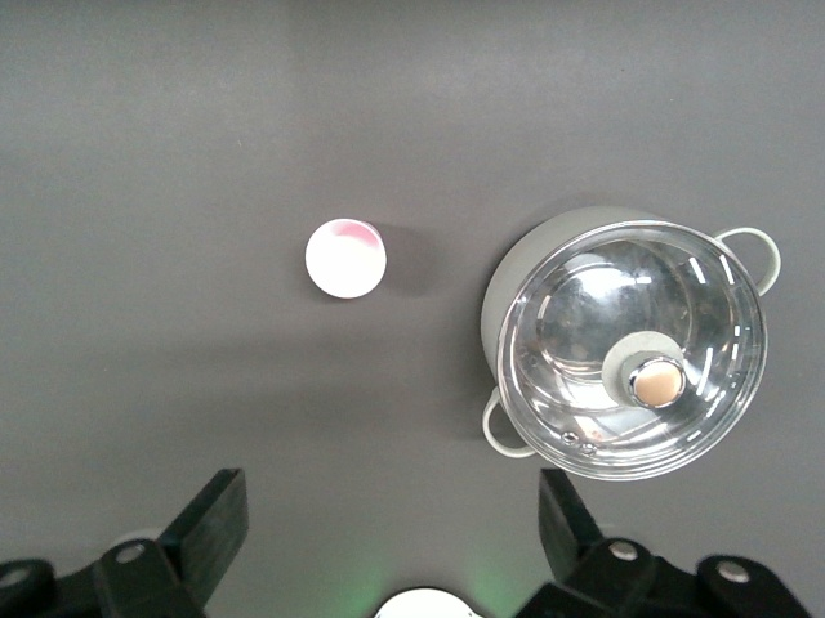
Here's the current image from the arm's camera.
Estimate where the lid is relative to the camera in 3D, returning x, y, z in cm with axes x right, y up, z forward. 17.6, -3.1, 40.4
Suppose the camera sits at the origin with axes x right, y up, z forward. Where, in cm, is the pink cup? -6.8, 5.1, 48.1
